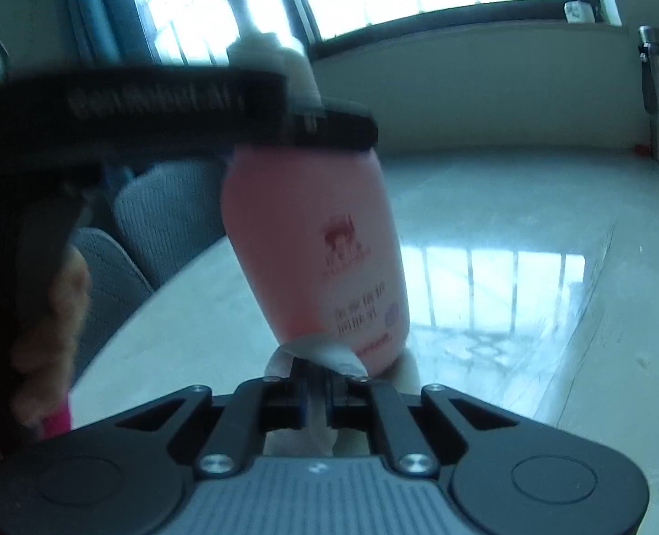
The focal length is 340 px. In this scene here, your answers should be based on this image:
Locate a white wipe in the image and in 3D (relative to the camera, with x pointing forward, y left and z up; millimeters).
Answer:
(321, 354), at (123, 3, -32)

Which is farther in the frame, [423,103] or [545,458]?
[423,103]

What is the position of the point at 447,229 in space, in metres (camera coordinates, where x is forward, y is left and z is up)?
(0.393, -0.141, 0.047)

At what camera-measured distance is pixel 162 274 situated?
2.428 ft

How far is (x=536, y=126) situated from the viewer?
1.864 ft

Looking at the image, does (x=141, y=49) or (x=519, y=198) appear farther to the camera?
(x=141, y=49)

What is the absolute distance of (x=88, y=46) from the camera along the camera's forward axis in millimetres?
706

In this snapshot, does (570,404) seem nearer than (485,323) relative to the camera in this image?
Yes

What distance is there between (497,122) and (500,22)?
0.224m

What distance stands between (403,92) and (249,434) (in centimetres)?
77.7

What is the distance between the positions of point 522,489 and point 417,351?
0.207 m

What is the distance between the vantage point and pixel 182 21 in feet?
3.003

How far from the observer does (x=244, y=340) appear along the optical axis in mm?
318

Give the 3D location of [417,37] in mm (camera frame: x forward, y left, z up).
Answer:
(592, -186, 492)

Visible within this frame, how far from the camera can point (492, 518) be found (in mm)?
37

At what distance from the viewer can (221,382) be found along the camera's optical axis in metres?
0.275

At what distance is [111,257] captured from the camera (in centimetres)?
65.1

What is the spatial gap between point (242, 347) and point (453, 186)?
1.294 ft
